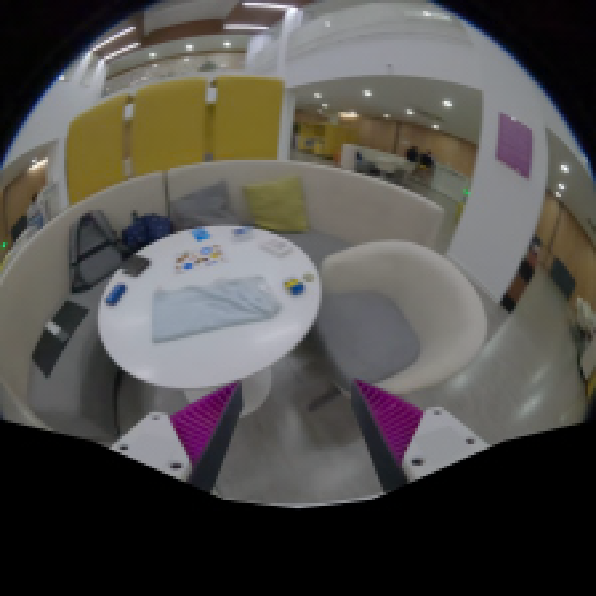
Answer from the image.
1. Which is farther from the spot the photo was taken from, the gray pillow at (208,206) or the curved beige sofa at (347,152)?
That would be the curved beige sofa.
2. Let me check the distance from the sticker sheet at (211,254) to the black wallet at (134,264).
Roughly 33.2 cm in a straight line.
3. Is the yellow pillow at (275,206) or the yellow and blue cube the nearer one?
the yellow and blue cube
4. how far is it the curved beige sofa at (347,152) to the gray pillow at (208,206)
Roughly 585.5 cm.
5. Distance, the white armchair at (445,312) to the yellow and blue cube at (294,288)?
Just about 63.6 cm.
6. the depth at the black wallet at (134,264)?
Roughly 74.8 cm.
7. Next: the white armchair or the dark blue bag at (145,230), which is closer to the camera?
The white armchair.
